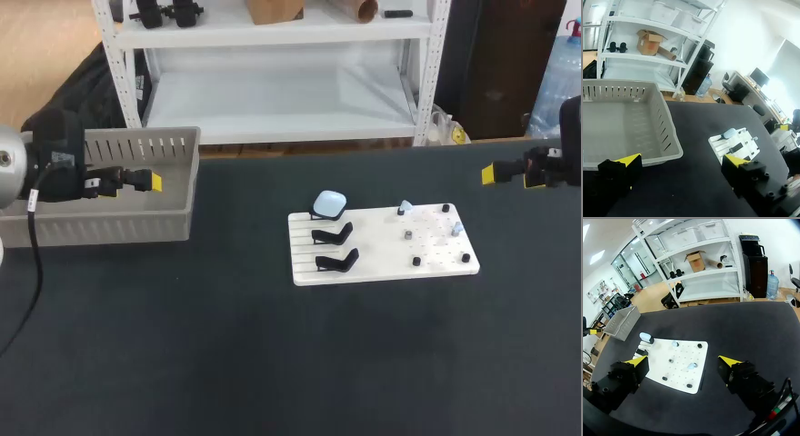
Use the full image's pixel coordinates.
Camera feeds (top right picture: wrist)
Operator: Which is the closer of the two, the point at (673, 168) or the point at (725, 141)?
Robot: That's the point at (673, 168).
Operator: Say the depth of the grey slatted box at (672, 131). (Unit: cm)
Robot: Estimated at 22.9 centimeters.
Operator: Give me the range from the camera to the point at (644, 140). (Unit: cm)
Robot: Close to 25.9 centimeters.
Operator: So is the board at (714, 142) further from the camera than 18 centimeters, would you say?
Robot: Yes.
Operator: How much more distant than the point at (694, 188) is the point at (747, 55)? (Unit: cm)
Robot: Roughly 201.3 centimeters farther from the camera.
